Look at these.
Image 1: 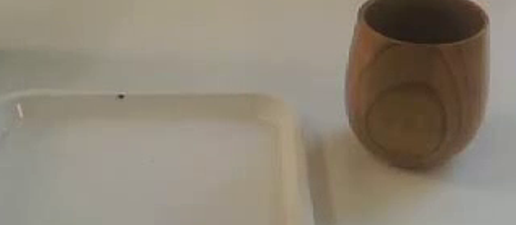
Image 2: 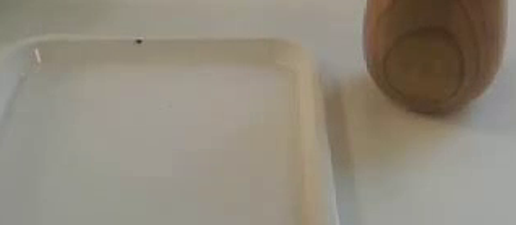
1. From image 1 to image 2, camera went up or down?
Down
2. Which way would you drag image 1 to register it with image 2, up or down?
Up
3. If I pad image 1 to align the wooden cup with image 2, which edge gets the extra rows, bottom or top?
Bottom
